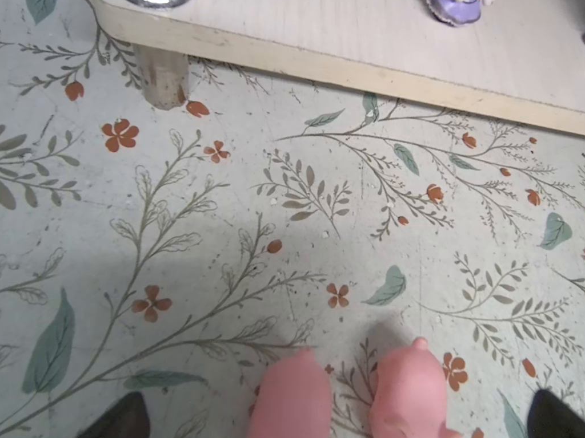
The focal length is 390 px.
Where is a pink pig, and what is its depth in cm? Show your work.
Pixel: (407, 416)
Opposite edges: (369, 420), (446, 397)
Size in pixels = sqrt((446 - 369)**2 + (420 - 397)**2) = 80 px
Physical size ~ 3.3 cm
Distance from the camera = focal length * physical size / size in pixels = 390 * 3.3 / 80 = 16.1 cm
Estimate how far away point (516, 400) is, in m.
0.198
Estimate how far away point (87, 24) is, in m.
0.206
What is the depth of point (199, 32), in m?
0.151
